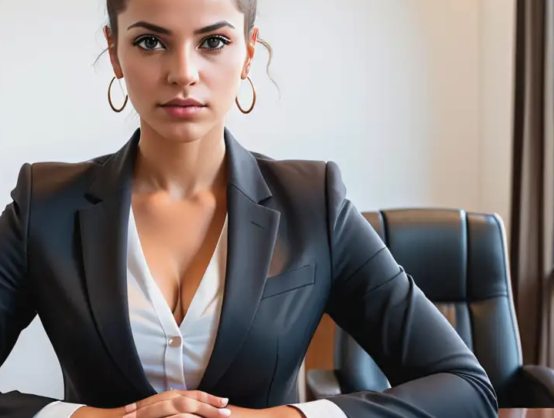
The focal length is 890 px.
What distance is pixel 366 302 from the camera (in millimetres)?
1522

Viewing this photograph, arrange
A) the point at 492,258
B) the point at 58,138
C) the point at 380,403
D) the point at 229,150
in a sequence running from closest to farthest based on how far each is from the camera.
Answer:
the point at 380,403 < the point at 229,150 < the point at 492,258 < the point at 58,138

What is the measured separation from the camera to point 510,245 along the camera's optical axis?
4.65 m

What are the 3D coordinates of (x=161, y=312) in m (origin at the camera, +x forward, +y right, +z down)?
(1.44, -0.19, 0.17)

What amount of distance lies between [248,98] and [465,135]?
126 cm

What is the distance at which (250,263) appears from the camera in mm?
1454

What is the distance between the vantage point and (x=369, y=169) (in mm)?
5088

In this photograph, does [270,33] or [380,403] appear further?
[270,33]

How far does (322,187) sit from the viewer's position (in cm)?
157

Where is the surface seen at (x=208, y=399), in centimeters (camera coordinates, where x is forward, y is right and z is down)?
(125, -10, 26)

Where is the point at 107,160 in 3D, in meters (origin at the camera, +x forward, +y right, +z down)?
(1.59, -0.31, -0.09)

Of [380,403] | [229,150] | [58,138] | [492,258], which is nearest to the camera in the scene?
[380,403]

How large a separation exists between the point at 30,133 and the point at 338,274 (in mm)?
3645

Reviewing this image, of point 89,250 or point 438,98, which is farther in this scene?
point 438,98

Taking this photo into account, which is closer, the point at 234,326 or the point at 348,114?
the point at 234,326

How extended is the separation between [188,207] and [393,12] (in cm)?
376

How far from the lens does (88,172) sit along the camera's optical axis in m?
1.56

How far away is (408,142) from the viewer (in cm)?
512

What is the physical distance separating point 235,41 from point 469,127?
12.8 ft

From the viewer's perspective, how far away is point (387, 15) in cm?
506

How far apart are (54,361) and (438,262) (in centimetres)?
261

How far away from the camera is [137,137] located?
1.59 metres

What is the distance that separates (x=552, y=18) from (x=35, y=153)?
277cm
